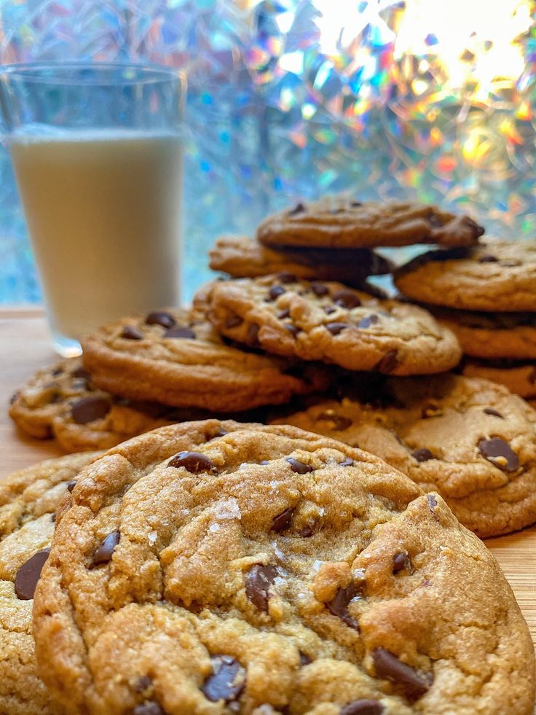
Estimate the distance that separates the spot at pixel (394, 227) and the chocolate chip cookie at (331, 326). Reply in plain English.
As the crow flies, the spot at pixel (394, 227) to the chocolate chip cookie at (331, 326) is 5.0 centimetres.
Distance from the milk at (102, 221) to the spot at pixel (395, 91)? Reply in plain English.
The distance of the spot at pixel (395, 91) from the milk at (102, 221) is about 17.1 centimetres.
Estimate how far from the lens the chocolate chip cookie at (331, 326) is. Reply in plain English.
The distance from the camera to the chocolate chip cookie at (331, 326) is 27.5 centimetres.
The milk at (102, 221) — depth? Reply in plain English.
Measured from the camera, the milk at (102, 221) is 33.4 centimetres away.
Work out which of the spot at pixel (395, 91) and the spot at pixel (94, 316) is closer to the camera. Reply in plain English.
For the spot at pixel (395, 91) versus the spot at pixel (94, 316), closer to the camera is the spot at pixel (94, 316).
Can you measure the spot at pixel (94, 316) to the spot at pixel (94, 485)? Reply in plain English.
The straight-line distance between the spot at pixel (94, 316) and the spot at pixel (94, 485) is 14.7 centimetres.
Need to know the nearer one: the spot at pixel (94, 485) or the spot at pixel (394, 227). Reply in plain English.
Depth-wise, of the spot at pixel (94, 485) and the spot at pixel (394, 227), the nearer is the spot at pixel (94, 485).
